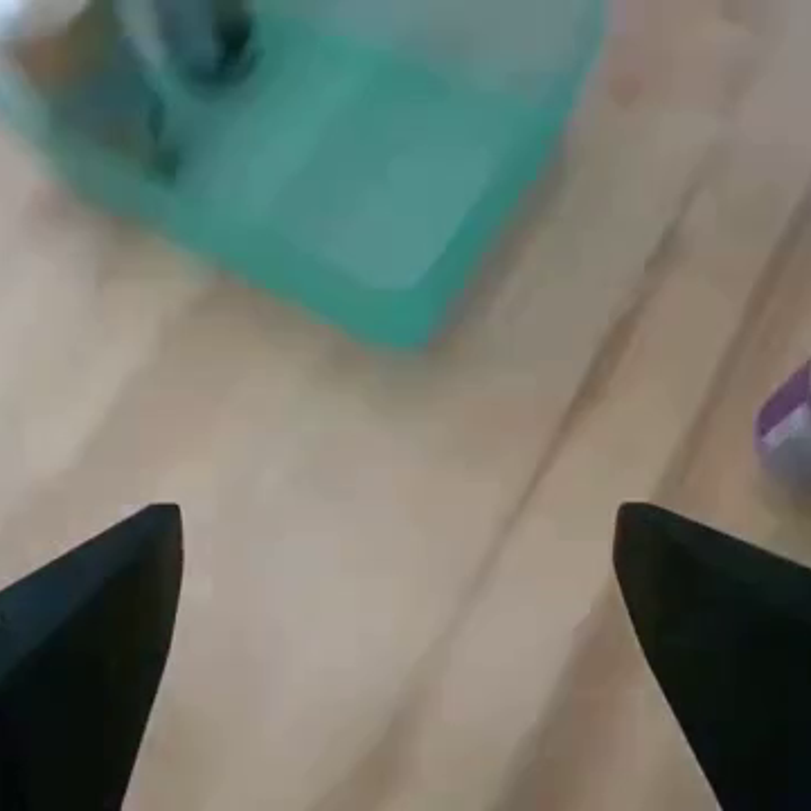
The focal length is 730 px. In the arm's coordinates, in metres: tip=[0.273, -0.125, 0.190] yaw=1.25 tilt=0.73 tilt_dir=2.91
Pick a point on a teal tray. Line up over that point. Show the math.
Teal tray: pixel (368, 156)
Spot straight below the gripper: (391, 642)
Gap right in the image ≈ -0.003 m
Gap up in the image ≈ 0.251 m
Image right, in the arm's axes = (cos(yaw), sin(yaw)) = (cos(1.25), sin(1.25)) = (0.315, 0.949)
Image up, in the arm's axes = (-sin(yaw), cos(yaw)) = (-0.949, 0.315)
Move = gap right * image right + gap up * image up = -0.003 * (0.315, 0.949) + 0.251 * (-0.949, 0.315) = (-0.239, 0.076) m
New position = tip + move = (0.273, -0.125) + (-0.239, 0.076) = (0.034, -0.049) m
Distance to move = sqrt((-0.239)^2 + 0.076^2) = 0.251 m
Lined up before moving (within 0.02 m)? 0.251 >= 0.02, so no
